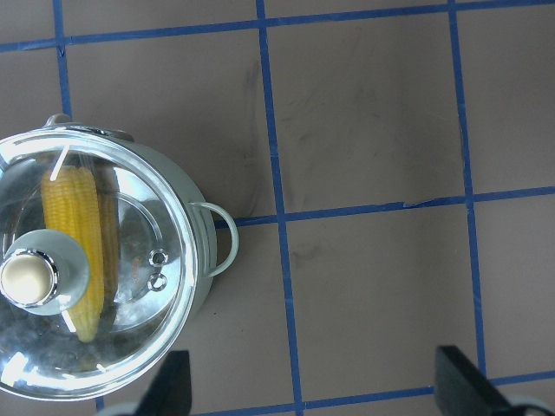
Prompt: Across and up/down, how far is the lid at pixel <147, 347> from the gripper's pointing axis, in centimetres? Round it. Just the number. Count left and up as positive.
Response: +14, -9

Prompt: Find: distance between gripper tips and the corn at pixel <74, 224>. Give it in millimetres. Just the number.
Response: 326

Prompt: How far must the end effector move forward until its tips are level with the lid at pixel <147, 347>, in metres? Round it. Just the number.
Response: 0.21

